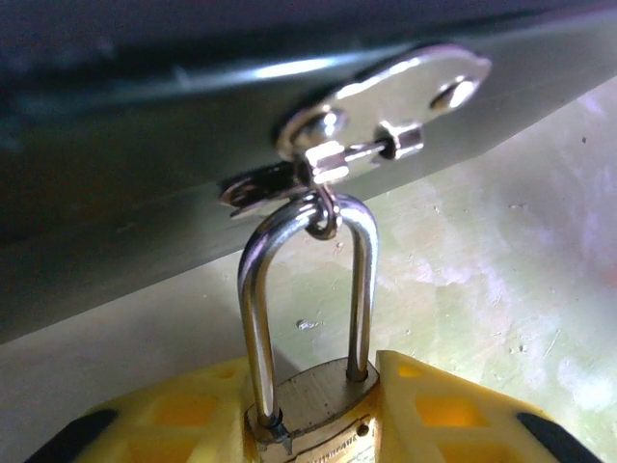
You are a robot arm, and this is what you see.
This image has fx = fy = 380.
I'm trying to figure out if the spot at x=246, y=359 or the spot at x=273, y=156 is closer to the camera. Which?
the spot at x=273, y=156
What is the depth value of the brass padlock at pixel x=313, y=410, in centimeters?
about 7.5 cm
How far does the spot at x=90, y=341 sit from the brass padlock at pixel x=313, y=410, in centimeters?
about 5.4 cm
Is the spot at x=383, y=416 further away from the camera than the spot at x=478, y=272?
no
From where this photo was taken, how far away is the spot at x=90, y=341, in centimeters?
about 8.7 cm
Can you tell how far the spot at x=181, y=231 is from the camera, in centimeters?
about 6.5 cm
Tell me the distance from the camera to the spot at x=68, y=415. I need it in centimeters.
about 8.2 cm
